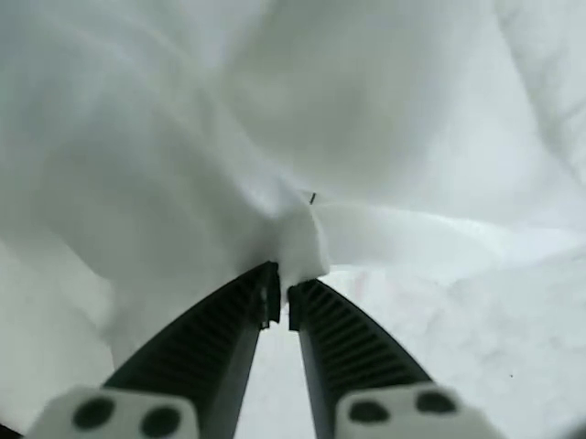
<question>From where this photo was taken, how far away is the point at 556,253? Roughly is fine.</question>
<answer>16 centimetres</answer>
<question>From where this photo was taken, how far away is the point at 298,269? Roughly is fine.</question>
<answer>15 centimetres</answer>
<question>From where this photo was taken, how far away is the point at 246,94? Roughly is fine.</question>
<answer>13 centimetres</answer>
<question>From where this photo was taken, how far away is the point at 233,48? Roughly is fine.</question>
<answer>13 centimetres</answer>
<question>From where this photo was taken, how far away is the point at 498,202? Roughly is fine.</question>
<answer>15 centimetres</answer>
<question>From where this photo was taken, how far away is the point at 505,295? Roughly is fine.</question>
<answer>17 centimetres</answer>
